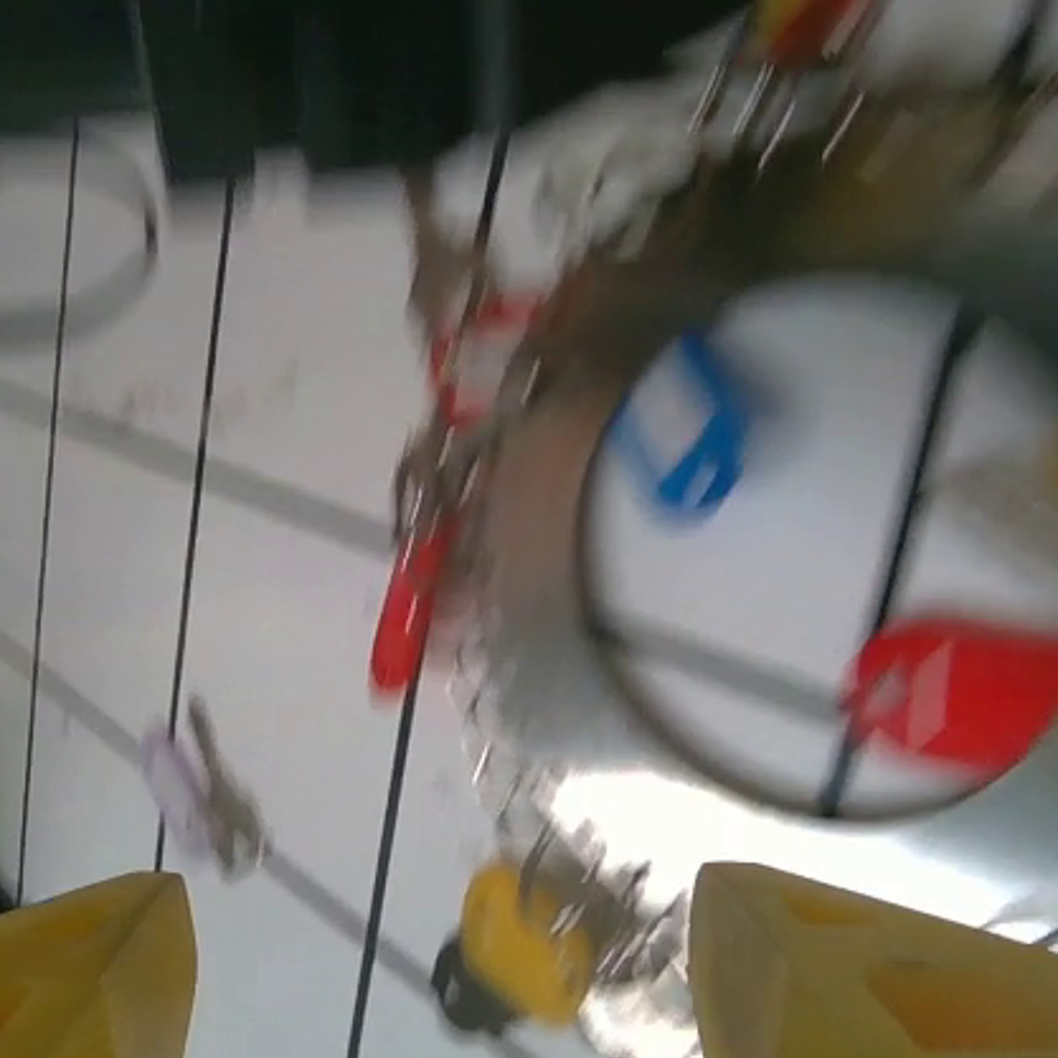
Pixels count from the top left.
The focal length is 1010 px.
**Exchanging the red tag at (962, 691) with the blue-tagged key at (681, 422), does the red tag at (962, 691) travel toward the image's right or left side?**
left

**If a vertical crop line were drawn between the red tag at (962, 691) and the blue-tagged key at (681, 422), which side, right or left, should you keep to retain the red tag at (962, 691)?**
right

